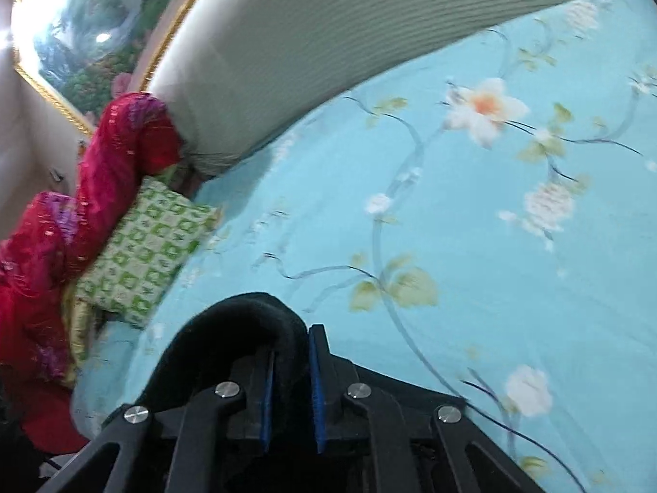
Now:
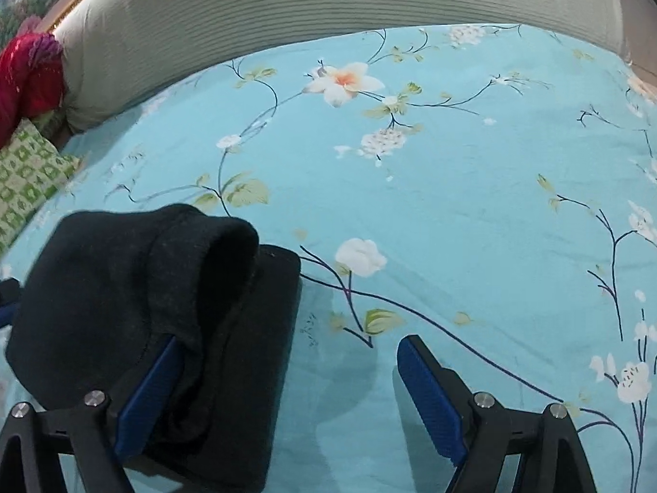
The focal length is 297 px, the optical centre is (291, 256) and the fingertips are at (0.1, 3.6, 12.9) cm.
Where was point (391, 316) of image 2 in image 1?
[543, 466]
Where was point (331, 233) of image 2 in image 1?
[507, 356]
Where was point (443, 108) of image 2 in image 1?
[602, 145]
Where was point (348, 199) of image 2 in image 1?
[522, 307]
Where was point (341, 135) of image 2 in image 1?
[502, 193]
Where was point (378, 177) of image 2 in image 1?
[552, 270]
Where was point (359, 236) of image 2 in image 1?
[530, 362]
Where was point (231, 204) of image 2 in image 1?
[397, 303]
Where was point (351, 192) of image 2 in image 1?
[525, 294]
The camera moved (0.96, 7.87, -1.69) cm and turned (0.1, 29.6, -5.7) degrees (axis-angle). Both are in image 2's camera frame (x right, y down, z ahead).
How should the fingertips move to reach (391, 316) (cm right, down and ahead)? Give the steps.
Match in image 1: (543, 466)
Lens distortion: too large to triangulate
Depth by eye ≈ 14.0 cm
Right of the camera ≈ 5.0 cm
Down from the camera ≈ 3.0 cm
Offset = (right, down, depth) − fingertips = (5.0, 3.0, 14.0) − (0.1, 3.6, 12.9) = (4.9, -0.6, 1.1) cm
Between the fingers? maybe
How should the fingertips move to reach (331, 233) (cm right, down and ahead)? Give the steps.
Match in image 1: (507, 356)
Lens distortion: too large to triangulate
Depth by eye ≈ 18.6 cm
Right of the camera = (x − centre x) × depth / focal length = (331 − 291) × 18.6 / 297 = 2.5 cm
Down from the camera = (y − centre y) × depth / focal length = (233 − 256) × 18.6 / 297 = -1.4 cm
Offset = (right, down, depth) − fingertips = (2.5, -1.4, 18.6) − (0.1, 3.6, 12.9) = (2.4, -5.0, 5.7) cm
Between the fingers? no
